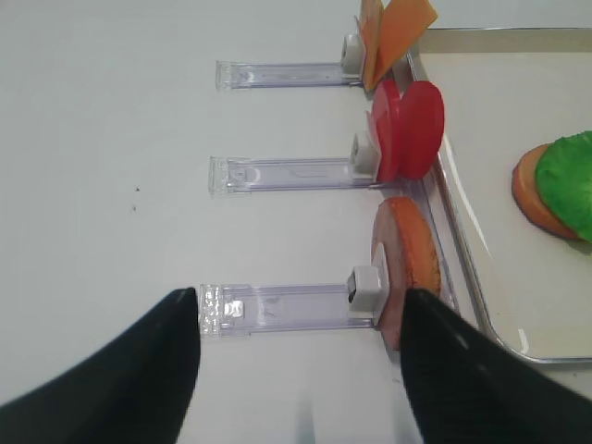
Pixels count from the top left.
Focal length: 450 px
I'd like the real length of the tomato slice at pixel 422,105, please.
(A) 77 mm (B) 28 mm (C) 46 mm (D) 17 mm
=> A
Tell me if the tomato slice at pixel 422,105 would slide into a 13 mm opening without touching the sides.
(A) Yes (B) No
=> B
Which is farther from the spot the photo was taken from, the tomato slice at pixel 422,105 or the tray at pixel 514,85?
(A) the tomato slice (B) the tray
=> B
